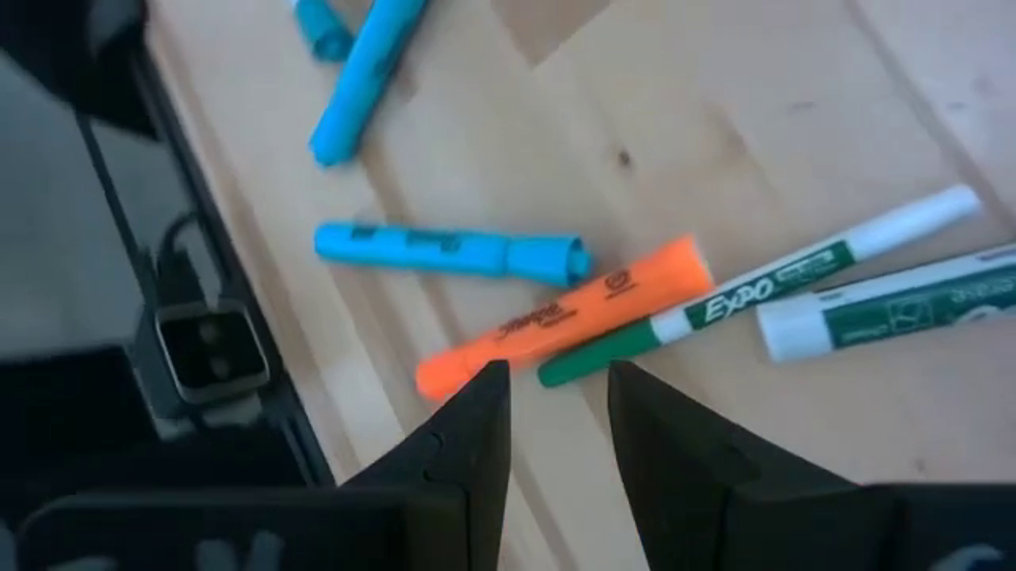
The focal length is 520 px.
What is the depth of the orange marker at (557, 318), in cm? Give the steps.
Physical span: about 1.6 cm
Opposite edges: (550, 303), (571, 346)
Span in pixels = sqrt((571 - 550)^2 + (346 - 303)^2) = 48 px
Distance from the camera = focal length * physical span / span in pixels = 520 * 1.6 / 48 = 17.3 cm
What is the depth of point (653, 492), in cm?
8.1
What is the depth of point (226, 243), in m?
0.279
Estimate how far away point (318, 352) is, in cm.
25.3
